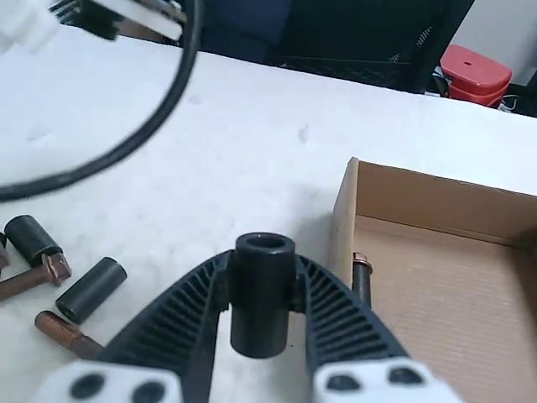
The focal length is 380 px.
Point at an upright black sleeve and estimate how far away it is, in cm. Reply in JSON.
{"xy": [263, 294], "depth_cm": 11.8}
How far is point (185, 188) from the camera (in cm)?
26.6
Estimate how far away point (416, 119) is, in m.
0.366
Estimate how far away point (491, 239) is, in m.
0.272
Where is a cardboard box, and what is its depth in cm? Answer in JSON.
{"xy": [436, 277], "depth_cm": 24.0}
